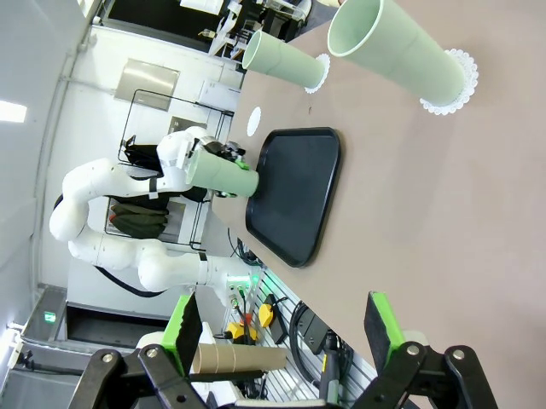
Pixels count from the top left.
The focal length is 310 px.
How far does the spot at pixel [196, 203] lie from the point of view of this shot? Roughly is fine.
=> 4.5 m.
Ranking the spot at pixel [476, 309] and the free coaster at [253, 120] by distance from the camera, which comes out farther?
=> The free coaster at [253, 120].
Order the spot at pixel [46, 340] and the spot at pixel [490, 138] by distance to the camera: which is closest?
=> The spot at pixel [490, 138].
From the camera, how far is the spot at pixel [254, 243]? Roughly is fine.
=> 0.8 m.
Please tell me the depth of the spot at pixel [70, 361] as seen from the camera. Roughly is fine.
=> 2.7 m.
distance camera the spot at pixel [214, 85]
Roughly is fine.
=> 4.1 m.
